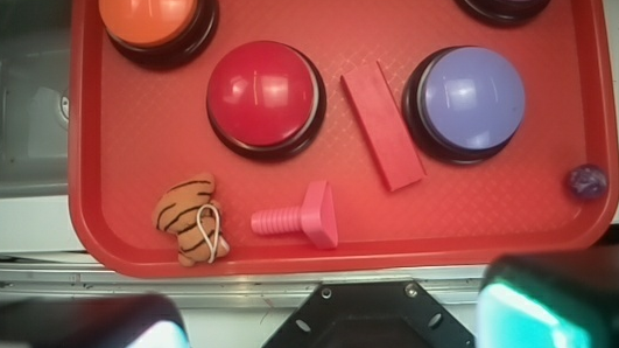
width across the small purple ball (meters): 0.029
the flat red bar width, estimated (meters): 0.030
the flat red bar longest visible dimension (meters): 0.091
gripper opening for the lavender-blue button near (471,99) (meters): 0.076
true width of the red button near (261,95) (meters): 0.077
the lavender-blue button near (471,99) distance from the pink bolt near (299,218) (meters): 0.142
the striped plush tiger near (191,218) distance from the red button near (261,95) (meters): 0.094
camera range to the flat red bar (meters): 0.275
